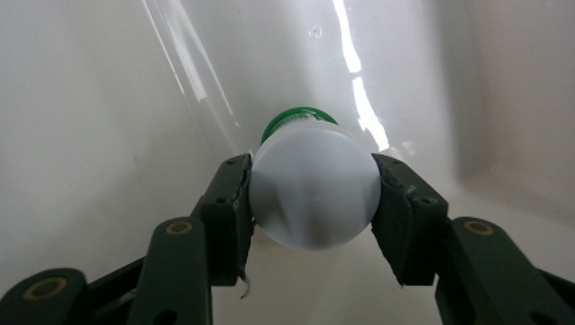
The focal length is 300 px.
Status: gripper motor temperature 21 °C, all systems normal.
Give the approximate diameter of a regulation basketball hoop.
About 46 cm (18 inches).
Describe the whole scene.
A black gripper is holding an object with a round, white end between its two fingers, and a bit of green shows behind it. Around it are smooth, pale, glossy surfaces with bright streaks of reflected light.
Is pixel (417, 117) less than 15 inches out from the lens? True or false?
true
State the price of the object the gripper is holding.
I can't tell its price from the photo.
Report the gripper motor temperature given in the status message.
The gripper motor temperature is 21 °C.
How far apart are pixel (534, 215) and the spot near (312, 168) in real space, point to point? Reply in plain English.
From pixel (534, 215) to the spot near (312, 168) it is 4.7 inches.
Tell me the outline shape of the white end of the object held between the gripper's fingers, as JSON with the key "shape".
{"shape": "round"}
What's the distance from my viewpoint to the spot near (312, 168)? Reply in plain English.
From the viewpoint of this photo, the spot near (312, 168) is 3.3 inches away.
